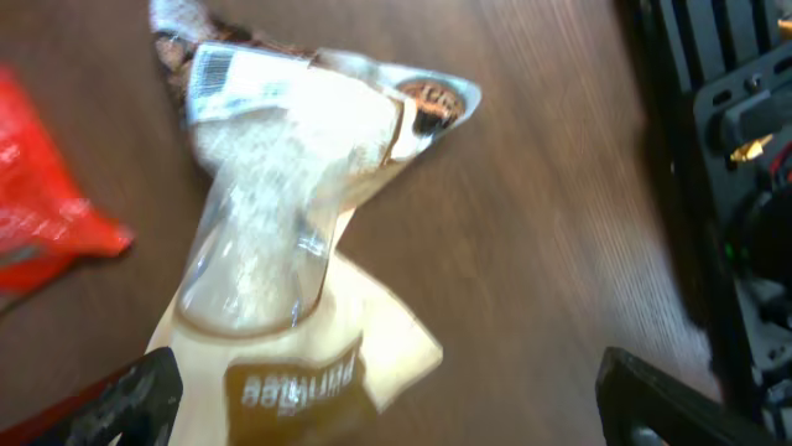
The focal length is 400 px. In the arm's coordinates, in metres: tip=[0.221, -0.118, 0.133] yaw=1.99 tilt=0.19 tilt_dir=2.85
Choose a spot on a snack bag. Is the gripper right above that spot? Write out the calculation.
Snack bag: at (53, 228)
Going straight down, the gripper lands at: (362, 213)
Gap right in the image ≈ -0.145 m
Gap up in the image ≈ 0.004 m
Image right, in the arm's axes = (cos(yaw), sin(yaw)) = (cos(1.99), sin(1.99)) = (-0.407, 0.913)
Image up, in the arm's axes = (-sin(yaw), cos(yaw)) = (-0.913, -0.407)
Move = gap right · image right + gap up · image up = -0.145 · (-0.407, 0.913) + 0.004 · (-0.913, -0.407) = (0.055, -0.134) m
New position = tip + move = (0.221, -0.118) + (0.055, -0.134) = (0.276, -0.252) m
Length of the move = √(0.055² + (-0.134)²) = 0.145 m
Lined up (within 0.02 m)? 0.145 ≥ 0.02, so no
